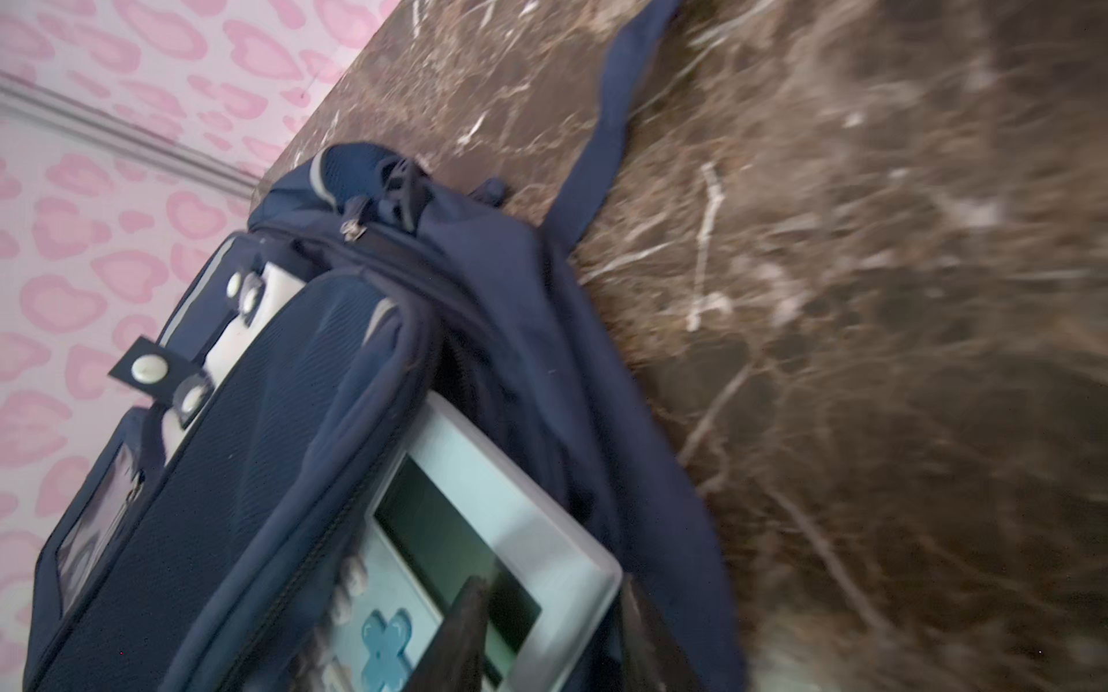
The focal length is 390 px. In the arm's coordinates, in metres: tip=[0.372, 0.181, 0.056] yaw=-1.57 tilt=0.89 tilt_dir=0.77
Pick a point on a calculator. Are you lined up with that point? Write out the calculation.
Calculator: at (479, 540)
Going straight down, the gripper lands at: (552, 568)
Gap right in the picture ≈ -0.017 m
Gap up in the picture ≈ 0.005 m
Picture right, in the arm's axes = (cos(yaw), sin(yaw)) = (cos(-1.57), sin(-1.57)) = (0.001, -1.000)
Picture up, in the arm's axes = (-sin(yaw), cos(yaw)) = (1.000, 0.001)
Move = gap right × picture right + gap up × picture up = -0.017 × (0.001, -1.000) + 0.005 × (1.000, 0.001) = (0.005, 0.017) m
Target = tip + move = (0.372, 0.181) + (0.005, 0.017) = (0.377, 0.198) m
Length of the move = √(0.005² + 0.017²) = 0.018 m
Lined up (within 0.02 m)? 0.018 < 0.02, so yes
